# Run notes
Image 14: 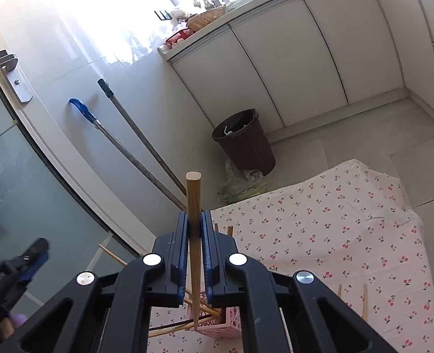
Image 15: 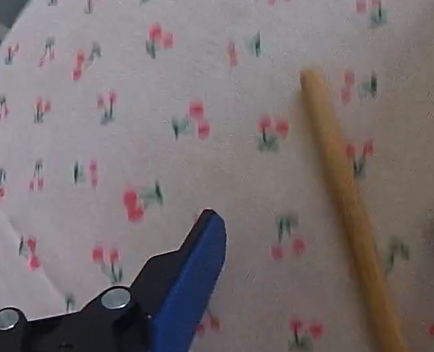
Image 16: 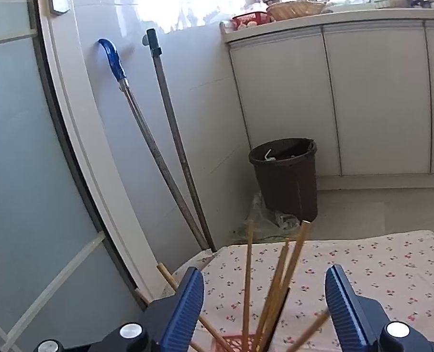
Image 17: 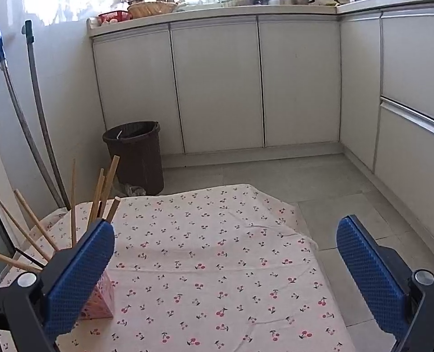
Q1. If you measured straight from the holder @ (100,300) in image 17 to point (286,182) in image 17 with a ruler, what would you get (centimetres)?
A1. 102.4 cm

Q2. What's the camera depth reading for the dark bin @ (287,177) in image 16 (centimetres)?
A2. 102.4 cm

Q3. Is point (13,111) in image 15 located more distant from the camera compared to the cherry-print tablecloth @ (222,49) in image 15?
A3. yes

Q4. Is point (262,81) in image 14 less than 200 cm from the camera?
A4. yes

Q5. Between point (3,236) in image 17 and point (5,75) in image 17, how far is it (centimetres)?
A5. 42.6 cm

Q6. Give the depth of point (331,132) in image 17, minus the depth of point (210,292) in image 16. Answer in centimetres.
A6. 79.4 cm

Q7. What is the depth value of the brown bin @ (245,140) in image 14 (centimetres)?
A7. 98.3 cm

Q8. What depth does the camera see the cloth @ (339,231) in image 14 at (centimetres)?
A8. 37.3 cm

